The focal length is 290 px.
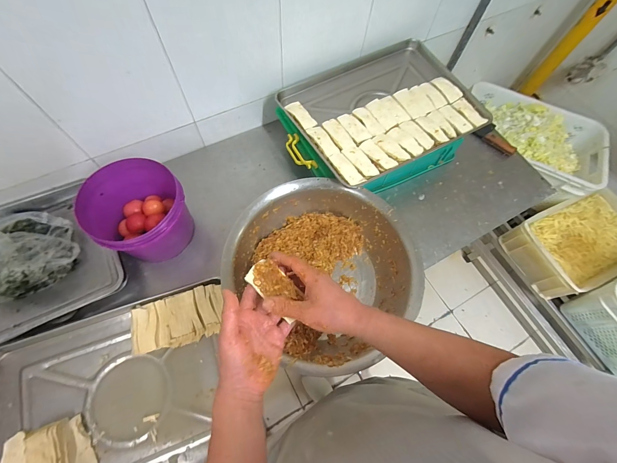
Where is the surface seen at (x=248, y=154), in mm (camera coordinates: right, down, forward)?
(-203, -261, 971)

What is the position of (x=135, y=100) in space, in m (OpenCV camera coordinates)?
(-0.445, -0.335, 0.728)

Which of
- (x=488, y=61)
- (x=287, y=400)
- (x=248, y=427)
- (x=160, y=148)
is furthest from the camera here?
(x=488, y=61)

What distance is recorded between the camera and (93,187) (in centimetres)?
68.1

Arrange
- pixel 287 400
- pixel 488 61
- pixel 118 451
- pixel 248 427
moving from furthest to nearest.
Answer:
pixel 488 61, pixel 287 400, pixel 118 451, pixel 248 427

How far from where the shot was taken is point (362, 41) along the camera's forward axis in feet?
3.029

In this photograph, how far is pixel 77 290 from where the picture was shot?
0.741 meters

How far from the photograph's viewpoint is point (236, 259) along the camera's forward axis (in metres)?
0.701

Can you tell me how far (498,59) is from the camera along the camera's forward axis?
145.5 cm

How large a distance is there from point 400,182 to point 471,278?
1.011 metres

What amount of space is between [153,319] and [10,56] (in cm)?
59.9

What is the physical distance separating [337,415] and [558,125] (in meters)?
1.850

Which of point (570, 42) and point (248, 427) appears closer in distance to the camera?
point (248, 427)

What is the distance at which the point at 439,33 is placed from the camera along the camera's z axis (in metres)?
1.083

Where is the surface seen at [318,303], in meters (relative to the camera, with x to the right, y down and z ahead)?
(0.014, 0.103, 0.412)

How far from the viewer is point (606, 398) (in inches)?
9.62

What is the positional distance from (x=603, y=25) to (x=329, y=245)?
179.6 centimetres

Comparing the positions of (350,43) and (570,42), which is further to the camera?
(570,42)

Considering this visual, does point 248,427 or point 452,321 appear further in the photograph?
point 452,321

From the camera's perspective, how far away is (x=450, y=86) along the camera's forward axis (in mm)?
927

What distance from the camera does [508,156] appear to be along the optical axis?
103.2 centimetres

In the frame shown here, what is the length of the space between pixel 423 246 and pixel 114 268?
87.3cm

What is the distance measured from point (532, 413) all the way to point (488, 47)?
5.322ft
